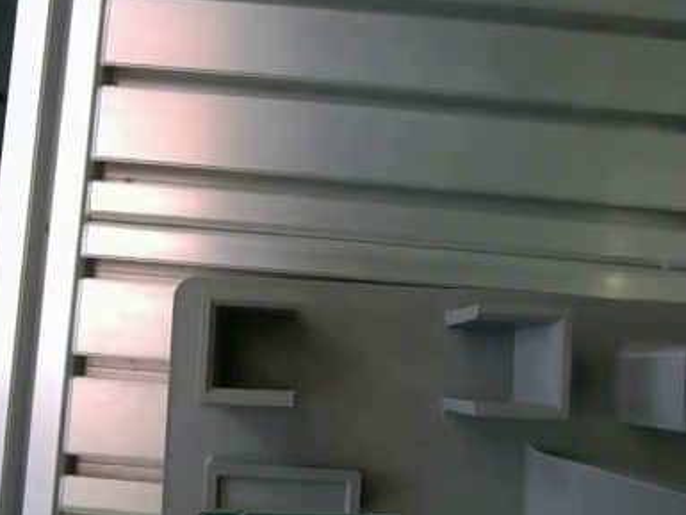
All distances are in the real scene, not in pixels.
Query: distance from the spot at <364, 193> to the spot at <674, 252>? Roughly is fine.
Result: 0.13 m.
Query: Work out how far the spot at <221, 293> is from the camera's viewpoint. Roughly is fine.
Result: 0.24 m.
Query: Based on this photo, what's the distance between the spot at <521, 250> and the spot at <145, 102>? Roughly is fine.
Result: 0.17 m.
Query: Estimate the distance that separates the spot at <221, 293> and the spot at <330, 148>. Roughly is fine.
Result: 0.09 m.
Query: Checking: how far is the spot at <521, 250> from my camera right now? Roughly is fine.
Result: 0.30 m.
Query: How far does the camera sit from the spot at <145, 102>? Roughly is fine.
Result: 0.29 m.
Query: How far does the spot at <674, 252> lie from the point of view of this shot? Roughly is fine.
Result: 0.31 m.
